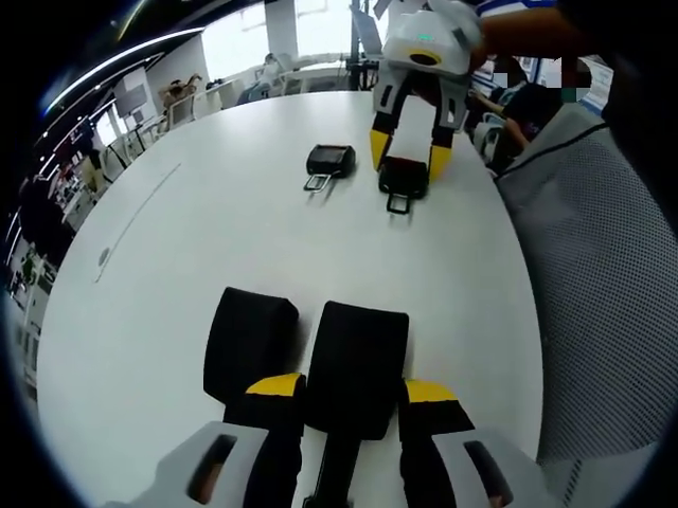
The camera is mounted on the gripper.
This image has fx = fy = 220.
Input: Tell me which of the surface at 498,145 and the surface at 507,293 is more distant from the lens. Format: JSON
Output: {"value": "surface at 498,145"}
Input: Does the gap between the lens and the surface at 529,298 exceed 8 cm? Format: JSON
Output: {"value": true}
Input: So how far away from us is the surface at 441,249 in this picture in centimetres? A rough figure will do. Format: JSON
Output: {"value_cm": 19}
Input: The surface at 283,387 or the surface at 255,246, which one's closer? Format: JSON
Output: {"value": "surface at 283,387"}
Input: Depth estimate for the surface at 248,157, please. I need it in centimetres. A rough figure will do. Format: JSON
Output: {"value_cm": 30}
Input: How much is the distance from the surface at 441,249 to the surface at 498,145 in centimetres? A rough figure will do. Format: JSON
Output: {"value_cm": 98}
